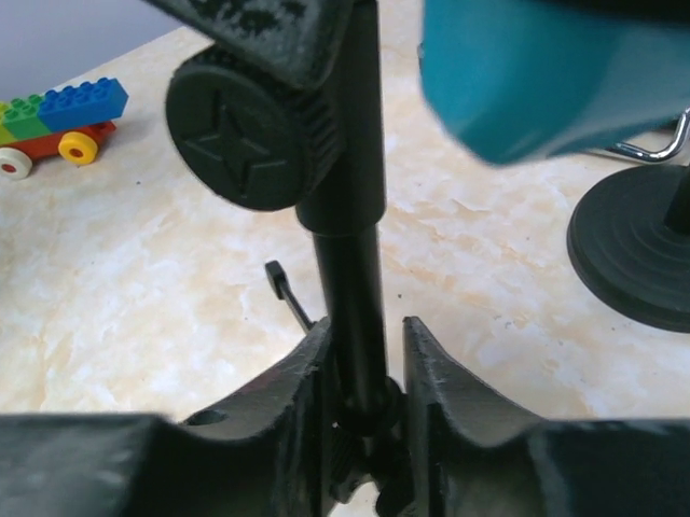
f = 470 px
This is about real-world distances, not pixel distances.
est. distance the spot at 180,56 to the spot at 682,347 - 53.4 centimetres
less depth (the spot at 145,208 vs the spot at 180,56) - The spot at 145,208
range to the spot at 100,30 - 57.5 centimetres
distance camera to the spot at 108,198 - 39.6 centimetres
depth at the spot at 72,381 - 29.2 centimetres
